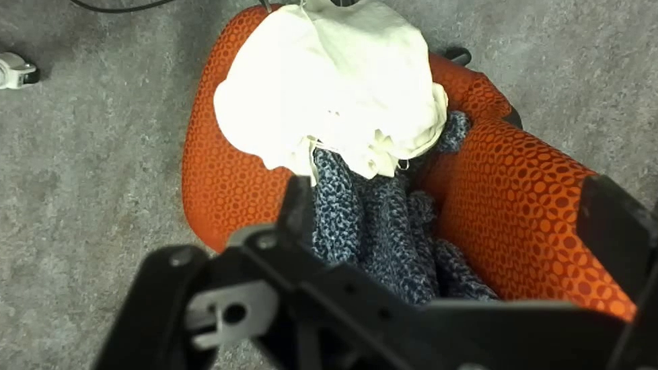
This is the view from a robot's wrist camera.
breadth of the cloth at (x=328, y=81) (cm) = 34.5
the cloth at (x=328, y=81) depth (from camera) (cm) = 74.5
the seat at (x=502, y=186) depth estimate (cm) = 56.8
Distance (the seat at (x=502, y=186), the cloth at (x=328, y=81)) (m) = 0.304
